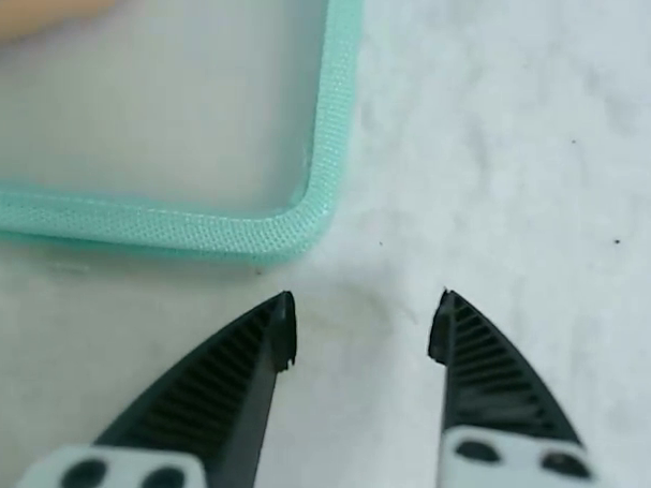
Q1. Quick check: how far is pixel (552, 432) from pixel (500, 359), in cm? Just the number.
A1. 2.1

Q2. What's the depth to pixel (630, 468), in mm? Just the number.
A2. 157

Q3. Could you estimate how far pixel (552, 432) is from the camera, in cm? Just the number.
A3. 8.6

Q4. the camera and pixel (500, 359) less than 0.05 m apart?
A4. no

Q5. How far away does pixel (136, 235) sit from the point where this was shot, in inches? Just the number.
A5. 5.5

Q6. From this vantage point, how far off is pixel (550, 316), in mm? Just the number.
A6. 162

